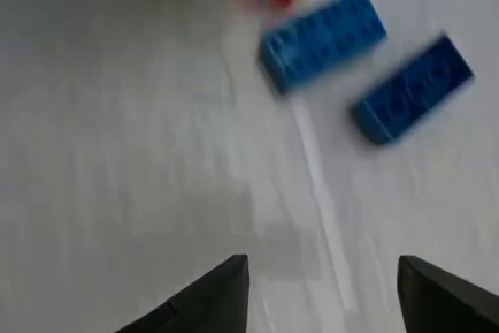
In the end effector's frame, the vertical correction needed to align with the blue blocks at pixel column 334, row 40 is 7.0 centimeters up.
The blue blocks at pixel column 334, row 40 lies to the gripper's right.
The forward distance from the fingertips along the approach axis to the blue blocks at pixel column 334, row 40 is 12.5 centimeters.
